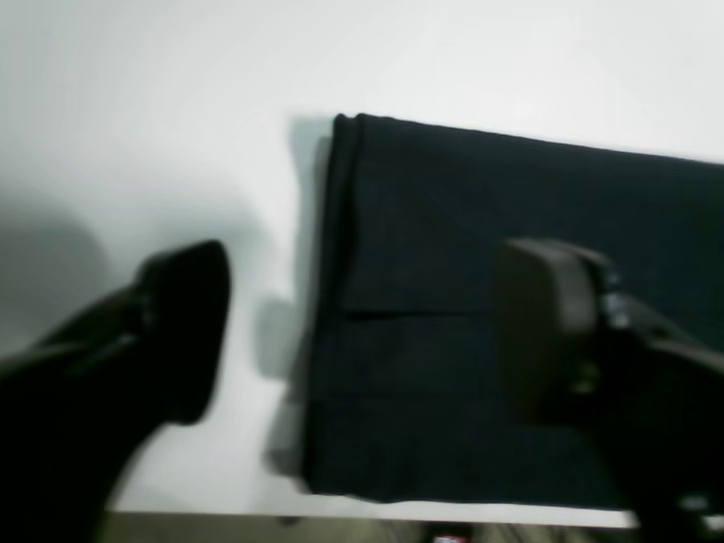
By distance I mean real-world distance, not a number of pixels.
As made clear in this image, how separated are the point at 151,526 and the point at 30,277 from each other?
123 mm

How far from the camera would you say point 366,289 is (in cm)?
20.1

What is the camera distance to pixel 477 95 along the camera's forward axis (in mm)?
210

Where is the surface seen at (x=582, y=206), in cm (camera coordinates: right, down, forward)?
(11.0, -3.2, 21.4)

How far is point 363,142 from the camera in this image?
0.20 metres

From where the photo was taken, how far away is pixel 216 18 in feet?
0.68

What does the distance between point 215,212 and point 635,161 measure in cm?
20.5

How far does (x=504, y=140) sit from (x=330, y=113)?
8.4cm

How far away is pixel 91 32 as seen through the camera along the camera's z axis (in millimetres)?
203

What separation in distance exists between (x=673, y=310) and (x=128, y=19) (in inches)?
11.85

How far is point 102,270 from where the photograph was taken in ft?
0.64

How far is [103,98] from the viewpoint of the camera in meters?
0.20

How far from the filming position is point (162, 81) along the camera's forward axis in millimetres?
203

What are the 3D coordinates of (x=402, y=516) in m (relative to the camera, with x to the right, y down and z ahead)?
(0.019, 0.114, 0.201)

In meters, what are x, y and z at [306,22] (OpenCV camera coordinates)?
(-0.027, -0.119, 0.208)

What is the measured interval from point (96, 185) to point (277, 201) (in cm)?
8.2

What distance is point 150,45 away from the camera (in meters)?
0.20

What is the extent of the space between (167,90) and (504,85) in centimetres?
16.1
